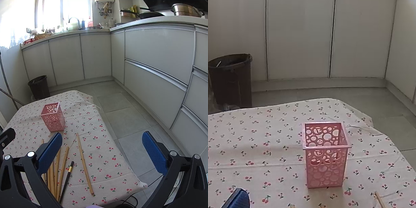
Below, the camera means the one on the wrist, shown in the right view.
Does the pink perforated holder at [325, 157] measure less than 14 centimetres from side to side?
Answer: Yes.
At what distance from the camera does the dark bin at [230, 79] appear?
Answer: Around 91.5 centimetres.
Report the depth value at the cherry-print cloth at [226, 168].
Answer: That's 39.6 centimetres.
Give an estimate of the overall length of the pink perforated holder at [325, 157].
Answer: Somewhere around 12.2 centimetres.
Depth estimate for the pink perforated holder at [325, 157], please.
Answer: Roughly 34.0 centimetres.
